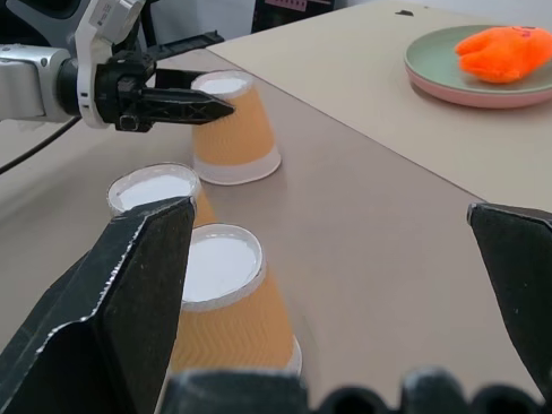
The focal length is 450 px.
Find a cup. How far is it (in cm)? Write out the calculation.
Position in the image: (235, 149)
Opposite edges: (214, 72), (242, 182)
Span in the image = sqrt((242 - 214)^2 + (182 - 72)^2) = 114 px
Real span: about 9.9 cm
Depth = focal length * real span / span in the image = 450 * 9.9 / 114 = 39.1 cm
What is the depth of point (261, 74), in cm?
63.4
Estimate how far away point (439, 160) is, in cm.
42.1
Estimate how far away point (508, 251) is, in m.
0.086
